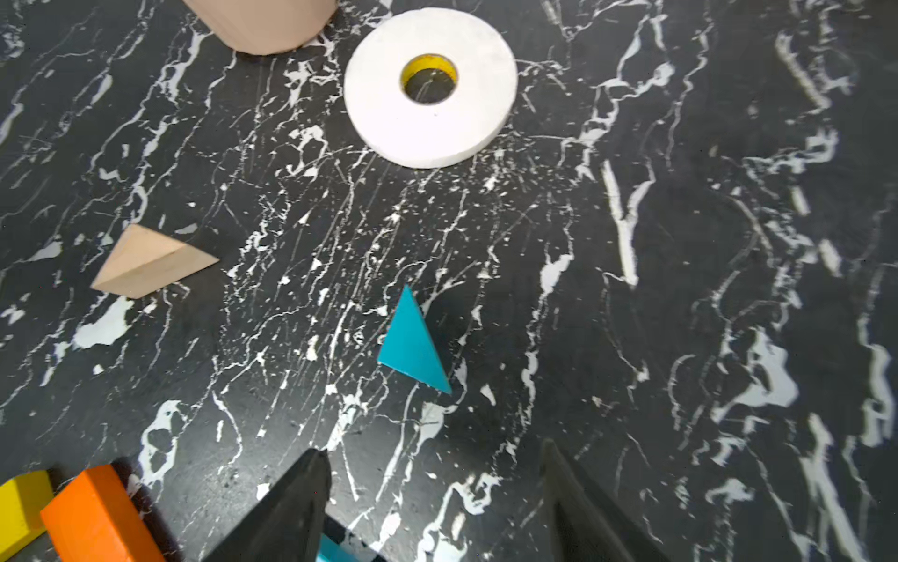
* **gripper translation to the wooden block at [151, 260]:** 16.7cm left, then 1.8cm up, then 10.5cm forward
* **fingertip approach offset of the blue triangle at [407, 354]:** 6.7cm
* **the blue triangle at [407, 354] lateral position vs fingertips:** 1.6cm left
